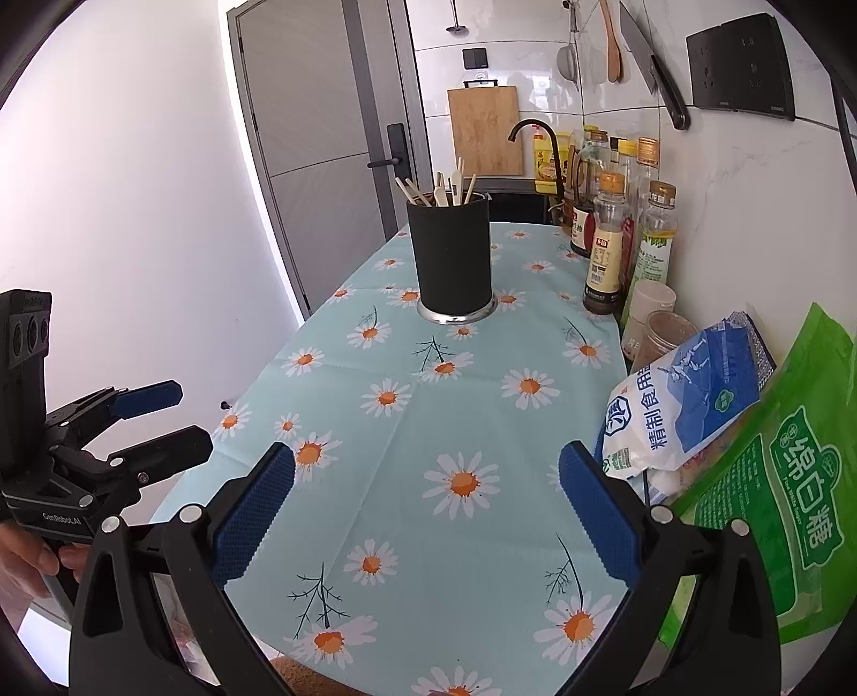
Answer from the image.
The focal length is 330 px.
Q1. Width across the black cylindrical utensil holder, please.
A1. 9.9 cm.

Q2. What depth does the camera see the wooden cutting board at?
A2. 94.6 cm.

